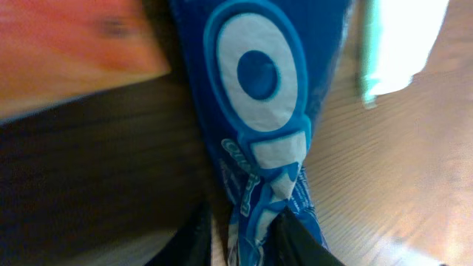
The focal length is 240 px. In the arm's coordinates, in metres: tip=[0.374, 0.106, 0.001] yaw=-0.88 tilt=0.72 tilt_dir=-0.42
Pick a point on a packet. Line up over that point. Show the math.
Packet: pixel (261, 45)
Going straight down, the gripper lands at: (233, 220)
Error right in the picture ~ -0.003 m
Error up in the picture ~ 0.062 m
Picture right, in the arm's axes = (cos(yaw), sin(yaw)) = (cos(-0.88), sin(-0.88)) = (0.637, -0.771)
Picture up, in the arm's axes = (-sin(yaw), cos(yaw)) = (0.771, 0.637)
Move = error right * picture right + error up * picture up = -0.003 * (0.637, -0.771) + 0.062 * (0.771, 0.637) = (0.046, 0.042) m
Goal = tip + move = (0.374, 0.106) + (0.046, 0.042) = (0.420, 0.148) m
Distance to move = sqrt(0.046**2 + 0.042**2) = 0.062 m
Lined up before the move (within 0.02 m)? 0.062 >= 0.02, so no
